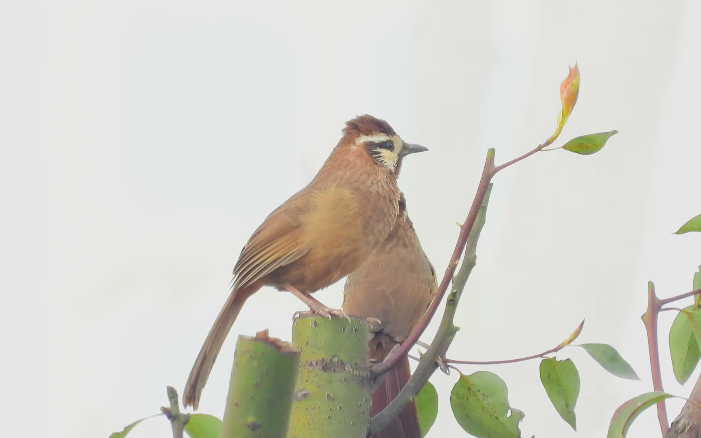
Question: The brown bird at (x=317, y=230): how long?
Answer: 22.0 cm

Question: Is the brown bird at (x=317, y=230) small enough across to fit a 10 cm opening? (yes/no)
Answer: Yes

